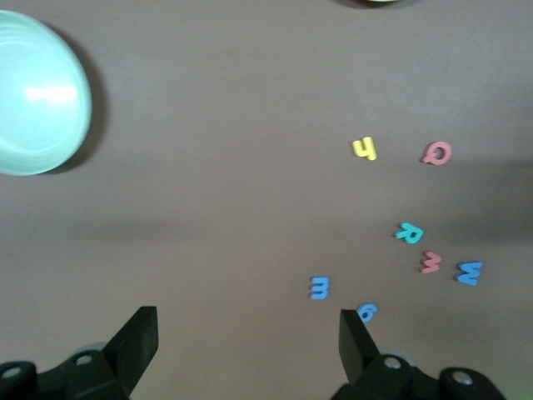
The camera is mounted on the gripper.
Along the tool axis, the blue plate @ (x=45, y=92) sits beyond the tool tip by 0.278m.
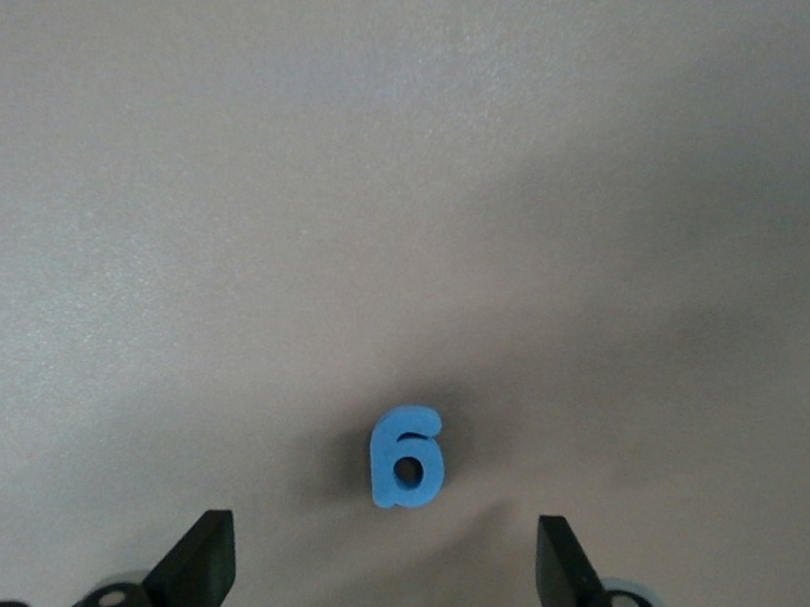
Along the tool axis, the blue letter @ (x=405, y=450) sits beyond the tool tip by 0.010m.
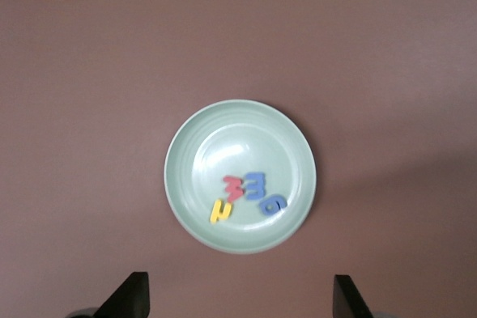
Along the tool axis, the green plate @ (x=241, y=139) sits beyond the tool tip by 0.265m.
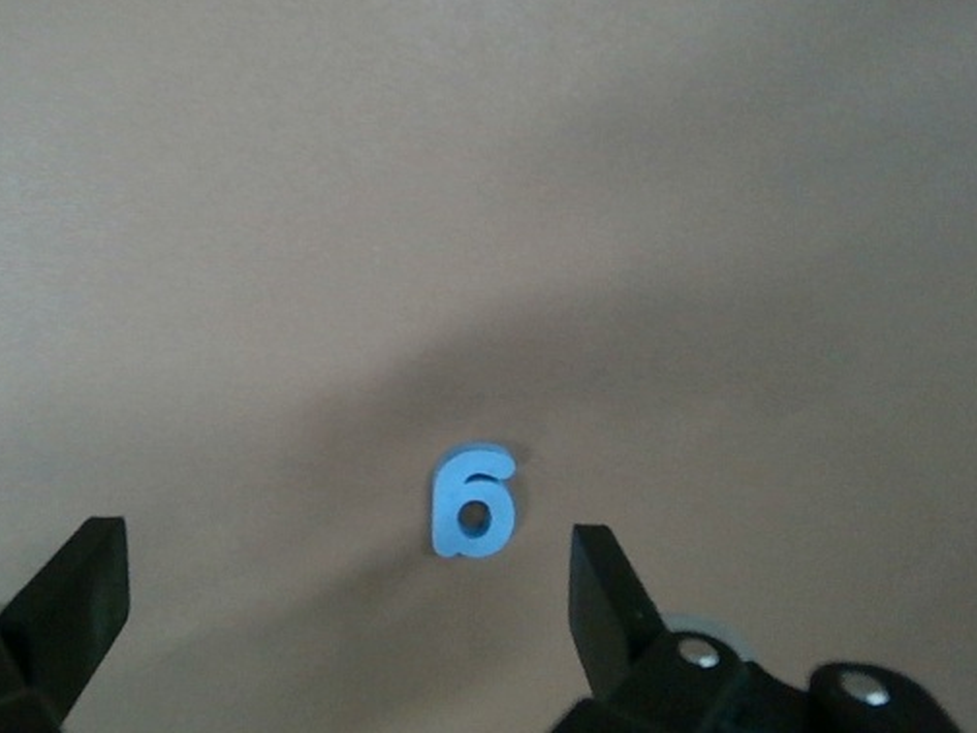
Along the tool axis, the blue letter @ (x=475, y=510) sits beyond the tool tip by 0.059m.
